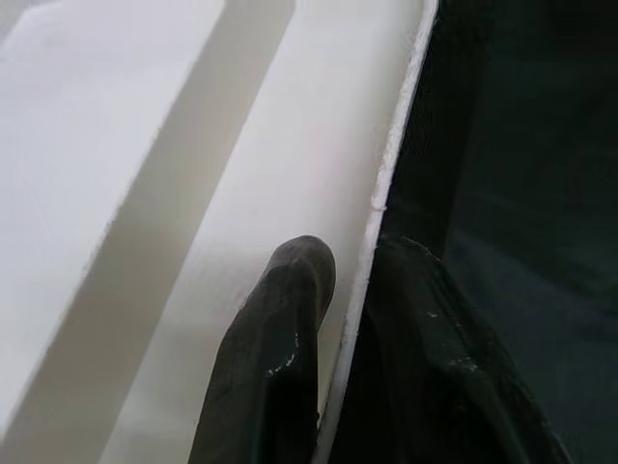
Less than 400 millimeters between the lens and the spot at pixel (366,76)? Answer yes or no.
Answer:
yes
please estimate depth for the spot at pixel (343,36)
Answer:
17.4 centimeters
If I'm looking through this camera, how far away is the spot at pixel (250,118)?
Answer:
17.1 centimeters
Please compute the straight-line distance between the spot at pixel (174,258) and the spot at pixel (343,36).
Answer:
11.8 centimeters
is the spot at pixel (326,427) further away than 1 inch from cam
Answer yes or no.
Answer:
yes
